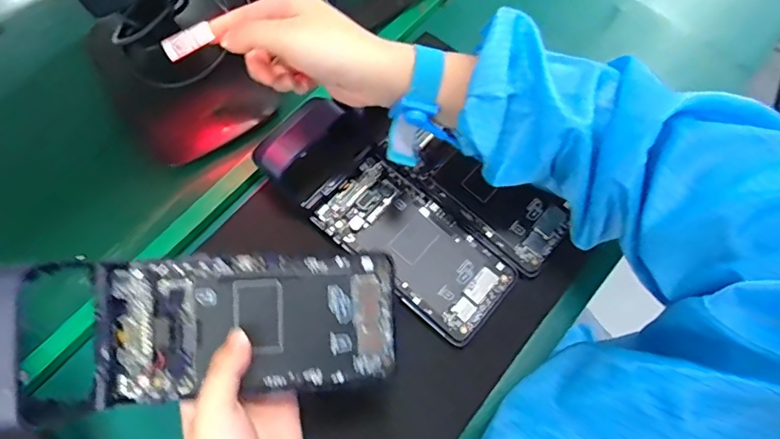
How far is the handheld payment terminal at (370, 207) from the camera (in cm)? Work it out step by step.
Edge pixels: (289, 116), (484, 322)
Actual size ~ 22.6 cm
Apparent size = sqrt((484 - 289)**2 + (322 - 116)**2) = 284 px
Focal length ~ 510 px
Distance from the camera = focal length * actual size / apparent size = 510 * 22.6 / 284 = 40.6 cm
